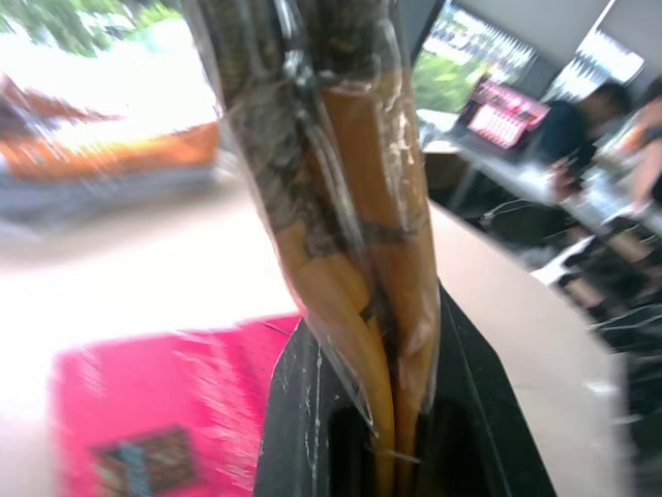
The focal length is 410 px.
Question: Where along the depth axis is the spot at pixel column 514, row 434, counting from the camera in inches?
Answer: 2.3

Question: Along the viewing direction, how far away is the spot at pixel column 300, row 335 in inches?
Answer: 2.8

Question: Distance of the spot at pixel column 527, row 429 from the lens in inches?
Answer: 2.3

